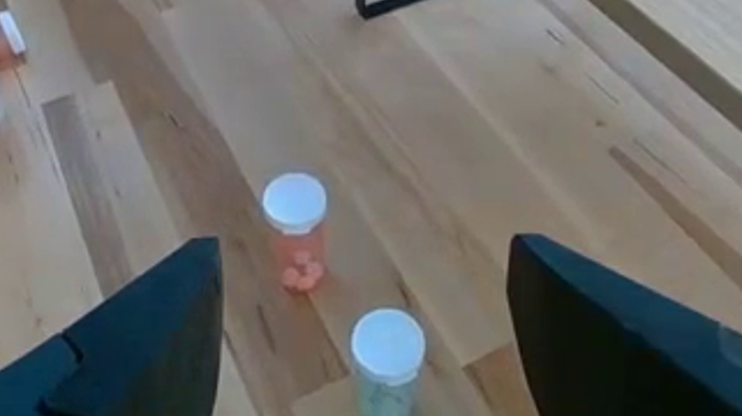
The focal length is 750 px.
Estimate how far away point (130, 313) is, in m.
0.08
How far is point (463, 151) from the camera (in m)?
0.41
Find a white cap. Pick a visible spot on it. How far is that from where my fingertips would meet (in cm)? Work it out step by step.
Where the fingertips would meet: pixel (379, 266), depth ≈ 10.9 cm
White cap: pixel (294, 202), depth ≈ 31.3 cm
Ahead = object depth − fingertip depth = 31.3 − 10.9 = 20.4 cm
Right of the fingertips ≈ -1.6 cm
Down from the fingertips ≈ 0.8 cm
Total distance = √(ahead² + right² + down²) = √(20.4² + (-1.6)² + 0.8²) = 20.5 cm
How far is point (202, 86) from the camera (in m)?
0.45
